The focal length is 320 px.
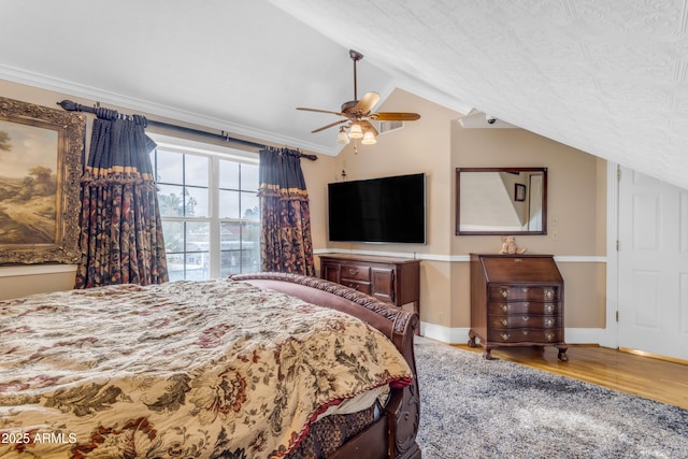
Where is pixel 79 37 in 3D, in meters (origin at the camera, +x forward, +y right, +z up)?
(2.37, -1.98, 1.44)

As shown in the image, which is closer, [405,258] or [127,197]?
[127,197]

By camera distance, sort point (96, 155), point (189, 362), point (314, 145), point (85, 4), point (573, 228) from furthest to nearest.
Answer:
point (314, 145) > point (573, 228) > point (96, 155) > point (85, 4) > point (189, 362)

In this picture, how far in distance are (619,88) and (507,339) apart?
2.53 m

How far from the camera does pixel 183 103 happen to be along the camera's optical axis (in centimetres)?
316

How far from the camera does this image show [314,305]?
1.57 m

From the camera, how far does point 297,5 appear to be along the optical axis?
2.21 meters

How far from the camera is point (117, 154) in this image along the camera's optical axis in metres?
2.73

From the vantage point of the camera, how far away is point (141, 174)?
2.85 meters

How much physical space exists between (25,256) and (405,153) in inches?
146

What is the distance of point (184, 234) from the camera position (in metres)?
3.40

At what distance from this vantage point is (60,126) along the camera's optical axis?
2.53 meters

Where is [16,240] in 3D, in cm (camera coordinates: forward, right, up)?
(235, -243, -8)

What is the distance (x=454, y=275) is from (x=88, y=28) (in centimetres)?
389

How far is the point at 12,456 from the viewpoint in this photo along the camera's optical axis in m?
0.59

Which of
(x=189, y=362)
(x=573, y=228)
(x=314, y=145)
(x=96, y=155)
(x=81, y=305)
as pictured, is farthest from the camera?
(x=314, y=145)

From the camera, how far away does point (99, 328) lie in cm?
134

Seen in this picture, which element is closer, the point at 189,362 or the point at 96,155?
the point at 189,362

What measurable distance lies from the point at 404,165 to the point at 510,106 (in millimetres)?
1857

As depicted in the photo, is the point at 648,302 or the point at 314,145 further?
the point at 314,145

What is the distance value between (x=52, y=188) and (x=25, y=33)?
1090mm

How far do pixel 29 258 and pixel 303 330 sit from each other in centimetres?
255

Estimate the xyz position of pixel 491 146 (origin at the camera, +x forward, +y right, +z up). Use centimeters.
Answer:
(347, 162, 91)
